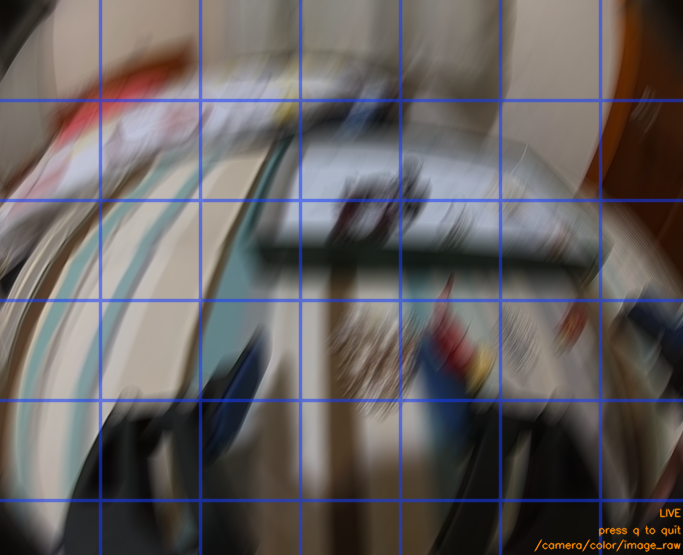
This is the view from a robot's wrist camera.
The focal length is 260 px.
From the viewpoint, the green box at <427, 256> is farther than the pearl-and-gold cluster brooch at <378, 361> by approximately thirty-one millimetres.
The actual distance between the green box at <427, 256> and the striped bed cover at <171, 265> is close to one hundred eighty-eight millimetres.
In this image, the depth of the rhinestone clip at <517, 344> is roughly one hundred thirty-five millimetres.
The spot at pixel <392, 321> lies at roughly one hundred forty-nine millimetres from the camera.
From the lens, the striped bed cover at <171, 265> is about one hundred seventy-five millimetres away.
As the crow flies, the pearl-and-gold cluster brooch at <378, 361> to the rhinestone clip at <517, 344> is ninety-three millimetres.
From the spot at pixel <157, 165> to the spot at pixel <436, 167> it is four hundred twenty-four millimetres.
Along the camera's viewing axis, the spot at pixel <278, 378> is one hundred twenty-six millimetres out.
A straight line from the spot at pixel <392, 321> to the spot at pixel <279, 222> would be one hundred twenty-four millimetres long.
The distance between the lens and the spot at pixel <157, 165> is three hundred twenty-two millimetres.
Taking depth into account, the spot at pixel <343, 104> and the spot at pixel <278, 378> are seven hundred eighty-two millimetres apart.
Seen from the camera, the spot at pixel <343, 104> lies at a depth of six hundred sixty-seven millimetres.
